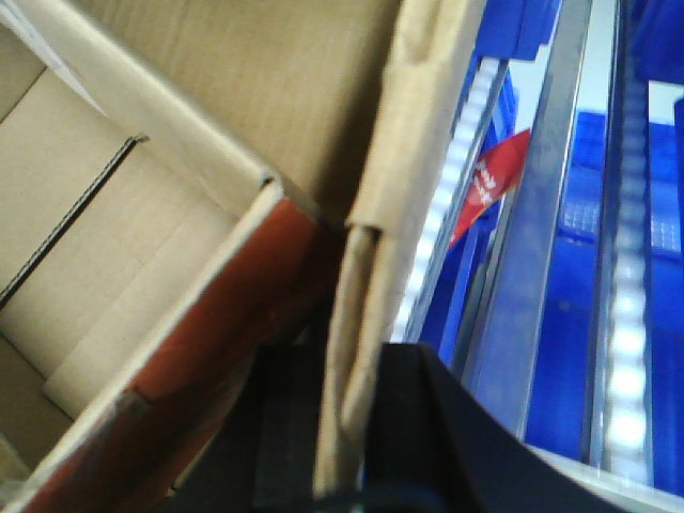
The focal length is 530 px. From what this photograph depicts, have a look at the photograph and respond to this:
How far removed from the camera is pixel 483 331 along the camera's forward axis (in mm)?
382

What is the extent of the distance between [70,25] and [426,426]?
0.478 ft

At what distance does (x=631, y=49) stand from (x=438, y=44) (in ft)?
2.121

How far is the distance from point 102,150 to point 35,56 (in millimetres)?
76

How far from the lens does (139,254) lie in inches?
11.38

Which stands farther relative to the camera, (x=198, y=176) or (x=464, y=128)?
(x=464, y=128)

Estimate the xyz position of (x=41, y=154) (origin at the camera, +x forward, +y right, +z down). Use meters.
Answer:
(0.321, -0.183, -0.053)

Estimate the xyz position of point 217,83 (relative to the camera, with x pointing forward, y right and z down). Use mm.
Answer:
(303, -73, -91)

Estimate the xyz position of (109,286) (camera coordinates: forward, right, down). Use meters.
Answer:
(0.288, -0.127, 0.025)

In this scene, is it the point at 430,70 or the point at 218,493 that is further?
the point at 430,70

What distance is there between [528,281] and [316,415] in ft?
1.128

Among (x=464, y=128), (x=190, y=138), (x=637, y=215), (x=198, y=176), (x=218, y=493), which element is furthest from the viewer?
(x=464, y=128)

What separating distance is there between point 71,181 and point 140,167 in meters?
0.044

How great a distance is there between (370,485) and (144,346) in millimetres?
60

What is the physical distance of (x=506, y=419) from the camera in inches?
13.42

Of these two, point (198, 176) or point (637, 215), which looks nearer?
point (198, 176)

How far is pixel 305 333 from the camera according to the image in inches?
7.20

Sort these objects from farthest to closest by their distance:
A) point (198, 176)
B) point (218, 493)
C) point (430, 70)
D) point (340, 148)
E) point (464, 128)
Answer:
point (464, 128) → point (340, 148) → point (198, 176) → point (430, 70) → point (218, 493)

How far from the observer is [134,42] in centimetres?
30.1

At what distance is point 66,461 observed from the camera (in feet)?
0.366

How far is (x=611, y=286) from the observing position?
1.456ft

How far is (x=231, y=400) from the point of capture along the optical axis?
6.71 inches

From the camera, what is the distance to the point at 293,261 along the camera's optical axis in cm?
13.4
